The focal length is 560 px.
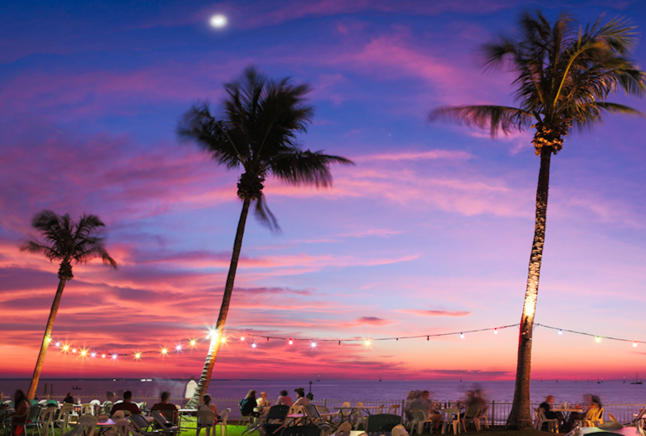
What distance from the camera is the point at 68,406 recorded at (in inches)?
583

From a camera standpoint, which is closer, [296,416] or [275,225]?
[296,416]

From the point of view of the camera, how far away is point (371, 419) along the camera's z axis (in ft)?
36.0

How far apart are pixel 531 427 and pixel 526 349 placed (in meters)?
2.13

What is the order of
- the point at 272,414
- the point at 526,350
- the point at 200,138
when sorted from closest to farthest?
the point at 272,414 → the point at 526,350 → the point at 200,138

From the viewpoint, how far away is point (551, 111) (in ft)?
57.7

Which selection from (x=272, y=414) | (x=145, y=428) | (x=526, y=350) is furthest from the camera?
(x=526, y=350)

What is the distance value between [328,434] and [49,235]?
75.2 feet

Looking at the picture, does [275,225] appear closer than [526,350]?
No

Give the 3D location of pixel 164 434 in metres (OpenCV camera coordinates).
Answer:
(-3.70, 5.05, 13.05)

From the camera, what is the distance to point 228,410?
15461 mm

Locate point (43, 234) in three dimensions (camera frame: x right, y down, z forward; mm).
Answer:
(-14086, 815, 28188)

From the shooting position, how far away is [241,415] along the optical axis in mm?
17734

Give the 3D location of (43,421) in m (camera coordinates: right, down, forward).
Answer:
(-7.29, 5.32, 14.57)

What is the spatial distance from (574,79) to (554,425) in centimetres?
1096

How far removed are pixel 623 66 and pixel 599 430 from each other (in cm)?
1268

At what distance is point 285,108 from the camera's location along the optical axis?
20906 millimetres

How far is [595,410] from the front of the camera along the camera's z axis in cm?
1586

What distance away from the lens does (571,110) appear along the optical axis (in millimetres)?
17812

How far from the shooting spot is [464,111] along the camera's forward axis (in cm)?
1923

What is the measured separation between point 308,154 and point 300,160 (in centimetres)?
36

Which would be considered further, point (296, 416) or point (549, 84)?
point (549, 84)

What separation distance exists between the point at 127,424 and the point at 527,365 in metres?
11.2
